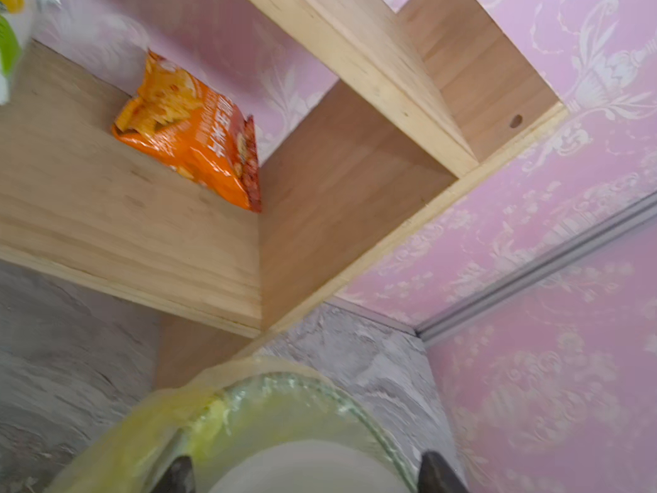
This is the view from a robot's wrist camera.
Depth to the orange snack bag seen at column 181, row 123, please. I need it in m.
about 0.369 m
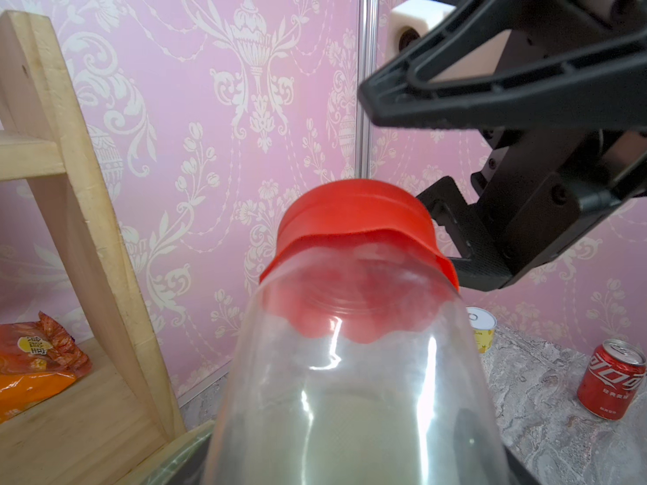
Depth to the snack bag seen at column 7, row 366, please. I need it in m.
about 0.254 m
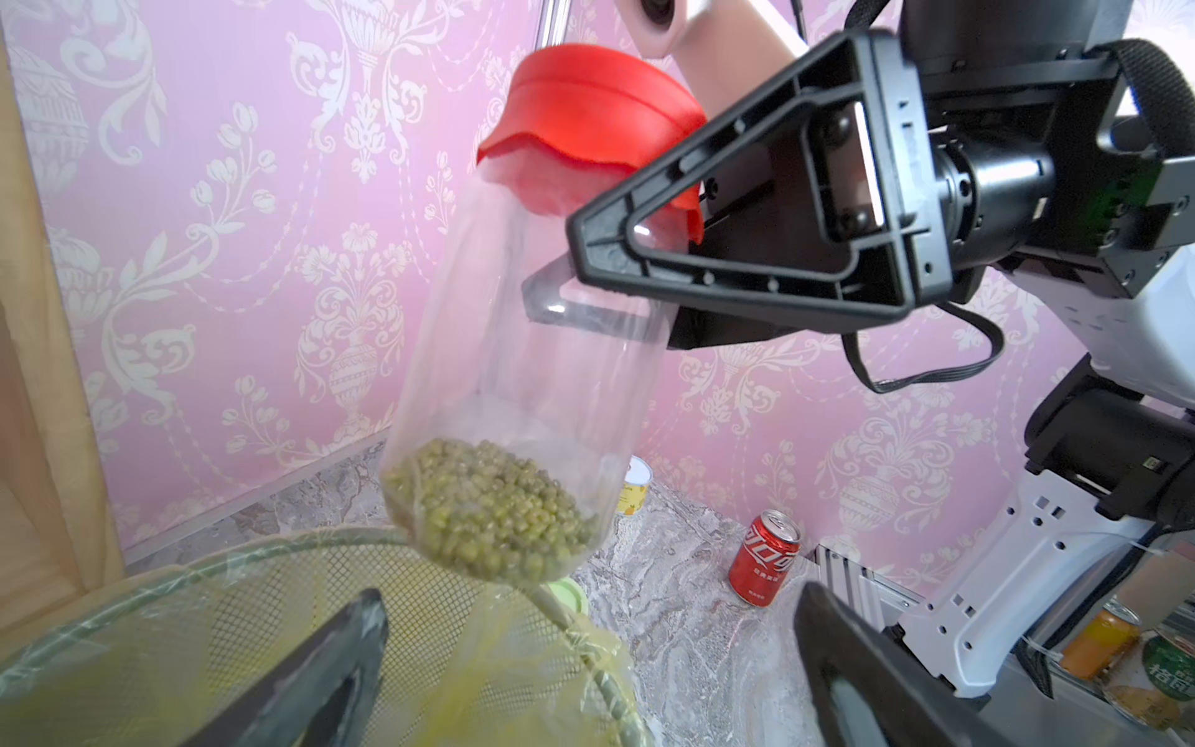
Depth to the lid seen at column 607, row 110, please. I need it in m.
about 0.105 m
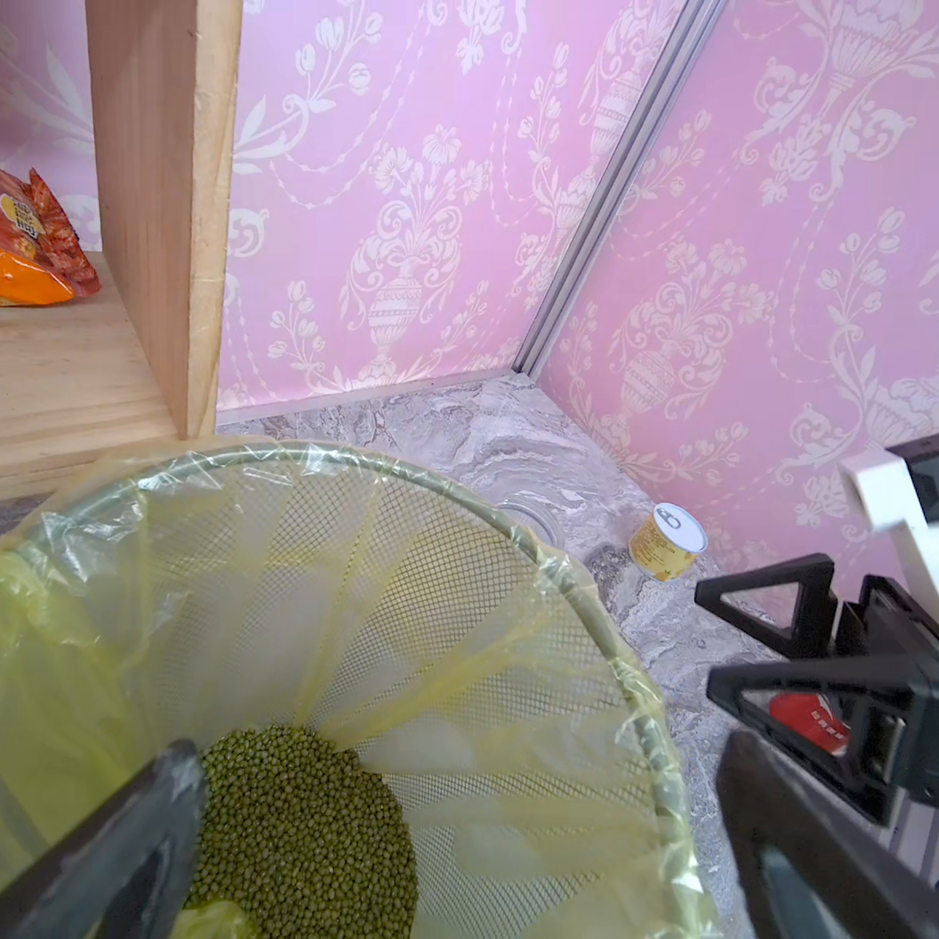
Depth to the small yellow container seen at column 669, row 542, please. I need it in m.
about 0.651 m
